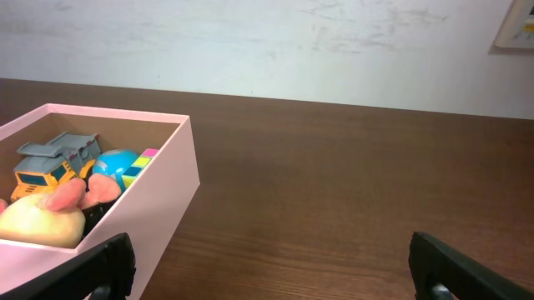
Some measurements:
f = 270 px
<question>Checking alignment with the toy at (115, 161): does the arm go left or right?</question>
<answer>left</answer>
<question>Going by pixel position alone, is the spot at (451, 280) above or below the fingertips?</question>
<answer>below</answer>
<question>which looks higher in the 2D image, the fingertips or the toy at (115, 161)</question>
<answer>the toy at (115, 161)</answer>
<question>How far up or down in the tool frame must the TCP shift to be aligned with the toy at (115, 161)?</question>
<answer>7.2 centimetres down</answer>
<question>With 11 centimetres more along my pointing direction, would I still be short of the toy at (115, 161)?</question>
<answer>yes</answer>
